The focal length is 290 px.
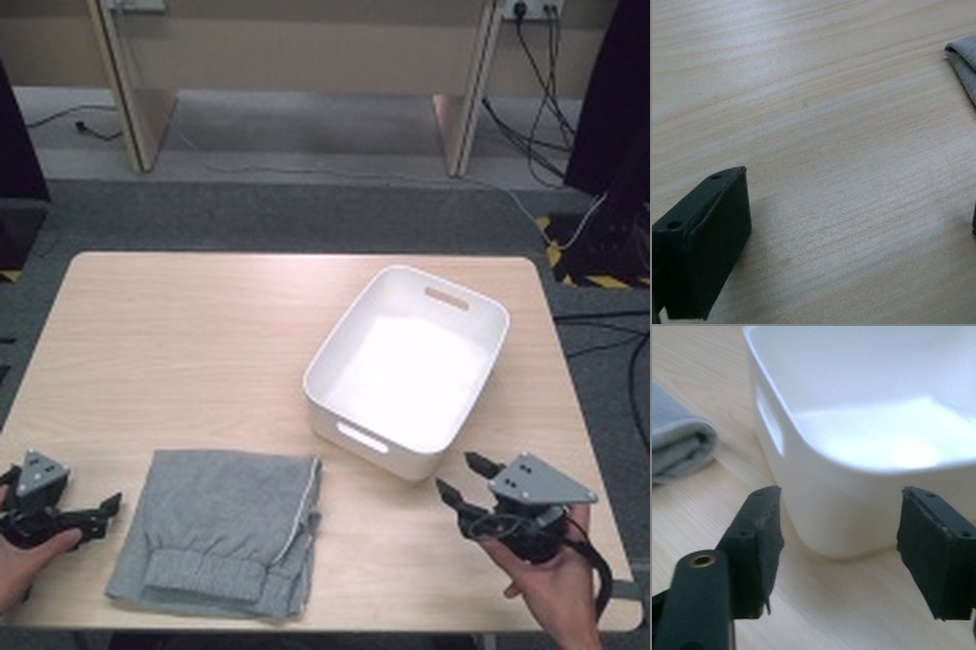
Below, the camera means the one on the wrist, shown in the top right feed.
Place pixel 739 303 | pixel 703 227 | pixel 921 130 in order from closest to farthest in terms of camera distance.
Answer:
pixel 703 227
pixel 739 303
pixel 921 130

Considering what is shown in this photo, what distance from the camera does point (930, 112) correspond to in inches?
4.87

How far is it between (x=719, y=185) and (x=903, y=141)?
74mm

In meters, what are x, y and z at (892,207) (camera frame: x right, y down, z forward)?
(0.029, 0.016, 0.105)

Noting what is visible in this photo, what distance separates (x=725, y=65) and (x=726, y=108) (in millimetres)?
27

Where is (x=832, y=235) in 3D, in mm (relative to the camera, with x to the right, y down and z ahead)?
(7, 26, 101)

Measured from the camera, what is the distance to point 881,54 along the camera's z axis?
142 millimetres

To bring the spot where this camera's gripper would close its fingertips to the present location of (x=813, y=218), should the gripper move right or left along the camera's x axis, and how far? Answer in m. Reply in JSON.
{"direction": "left", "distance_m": 0.020}

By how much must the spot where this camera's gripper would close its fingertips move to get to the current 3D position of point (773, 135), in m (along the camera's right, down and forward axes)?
(-0.036, -0.017, 0.012)

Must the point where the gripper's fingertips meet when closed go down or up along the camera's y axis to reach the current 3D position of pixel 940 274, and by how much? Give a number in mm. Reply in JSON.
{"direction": "down", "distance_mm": 31}

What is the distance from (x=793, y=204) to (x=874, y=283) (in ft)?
0.127

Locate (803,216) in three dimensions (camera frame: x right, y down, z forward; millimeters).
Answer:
(-3, 20, 105)

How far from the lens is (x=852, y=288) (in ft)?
0.305

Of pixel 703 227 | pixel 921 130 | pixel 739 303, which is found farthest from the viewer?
pixel 921 130

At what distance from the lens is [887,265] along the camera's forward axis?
95mm

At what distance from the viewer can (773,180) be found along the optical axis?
113 mm

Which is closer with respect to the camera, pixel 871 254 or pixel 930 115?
pixel 871 254

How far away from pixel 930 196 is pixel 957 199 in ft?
0.033

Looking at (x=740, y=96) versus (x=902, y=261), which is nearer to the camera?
(x=902, y=261)

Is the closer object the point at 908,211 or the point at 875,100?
the point at 908,211

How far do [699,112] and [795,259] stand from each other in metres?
0.077

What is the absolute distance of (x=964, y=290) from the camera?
9.0 cm

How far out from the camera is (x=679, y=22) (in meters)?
0.161

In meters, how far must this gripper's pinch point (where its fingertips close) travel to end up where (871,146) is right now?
0.015

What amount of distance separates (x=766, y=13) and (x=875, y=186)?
0.115m

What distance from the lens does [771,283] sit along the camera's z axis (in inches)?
3.76

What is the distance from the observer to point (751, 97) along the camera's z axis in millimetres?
133
